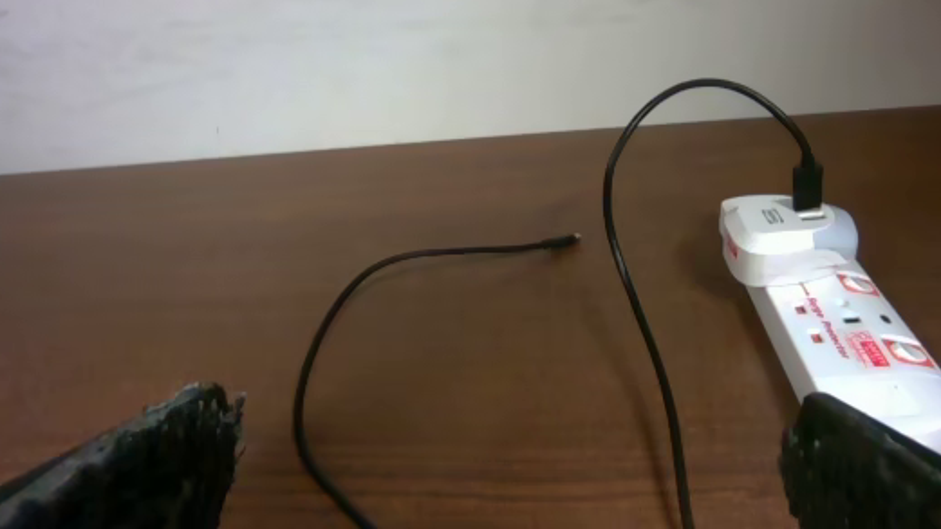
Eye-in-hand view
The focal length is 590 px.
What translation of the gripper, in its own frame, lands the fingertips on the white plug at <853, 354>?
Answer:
Right 164 millimeters, down 116 millimeters, forward 159 millimeters
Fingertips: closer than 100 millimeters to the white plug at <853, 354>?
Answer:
No
